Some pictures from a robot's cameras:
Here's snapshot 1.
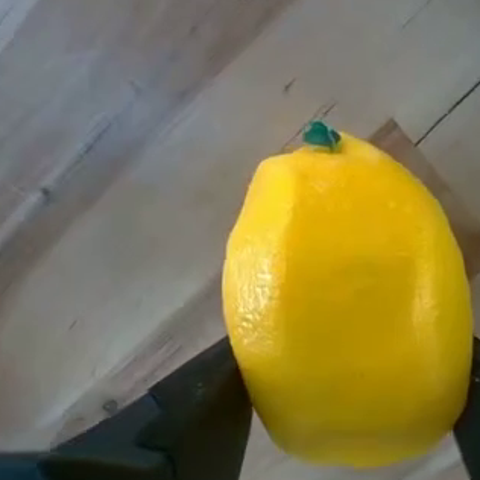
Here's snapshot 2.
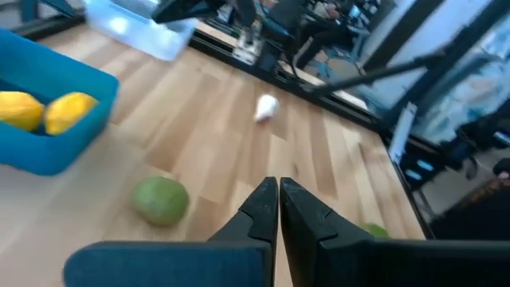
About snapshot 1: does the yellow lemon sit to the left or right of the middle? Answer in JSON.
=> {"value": "right"}
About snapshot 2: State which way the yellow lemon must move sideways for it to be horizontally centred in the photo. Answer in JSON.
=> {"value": "right"}
